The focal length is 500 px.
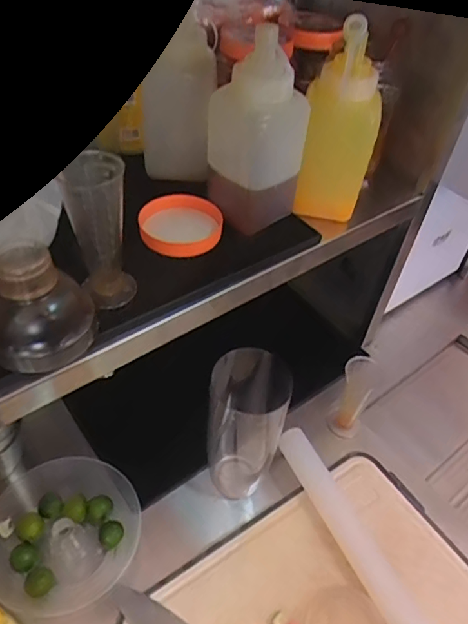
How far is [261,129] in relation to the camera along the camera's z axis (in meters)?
0.446

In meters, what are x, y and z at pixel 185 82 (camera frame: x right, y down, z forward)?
(-0.050, -0.239, 0.517)

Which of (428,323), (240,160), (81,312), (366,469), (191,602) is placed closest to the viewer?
(81,312)

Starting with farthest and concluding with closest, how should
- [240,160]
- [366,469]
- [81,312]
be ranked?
[366,469] > [240,160] > [81,312]

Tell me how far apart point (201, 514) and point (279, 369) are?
0.343 metres

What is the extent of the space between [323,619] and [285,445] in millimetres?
198

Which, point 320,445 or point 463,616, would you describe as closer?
point 463,616

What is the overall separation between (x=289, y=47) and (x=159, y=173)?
203 mm

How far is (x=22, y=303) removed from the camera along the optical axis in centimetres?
37.2

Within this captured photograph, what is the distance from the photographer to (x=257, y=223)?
1.679ft

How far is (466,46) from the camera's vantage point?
20.51 inches

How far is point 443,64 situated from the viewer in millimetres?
556

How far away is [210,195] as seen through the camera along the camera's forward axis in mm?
527

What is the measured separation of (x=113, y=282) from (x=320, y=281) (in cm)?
45.8

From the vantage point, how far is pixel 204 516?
0.752 meters

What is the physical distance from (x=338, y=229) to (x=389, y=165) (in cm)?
15.5

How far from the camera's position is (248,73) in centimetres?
43.4

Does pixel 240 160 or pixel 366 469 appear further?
pixel 366 469

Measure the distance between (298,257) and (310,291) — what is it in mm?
328

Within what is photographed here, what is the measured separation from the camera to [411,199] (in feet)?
2.085

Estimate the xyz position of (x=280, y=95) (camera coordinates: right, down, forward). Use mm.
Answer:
(41, -189, 432)

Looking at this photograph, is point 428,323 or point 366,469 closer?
point 366,469

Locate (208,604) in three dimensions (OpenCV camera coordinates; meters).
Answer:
(-0.027, 0.313, 0.531)
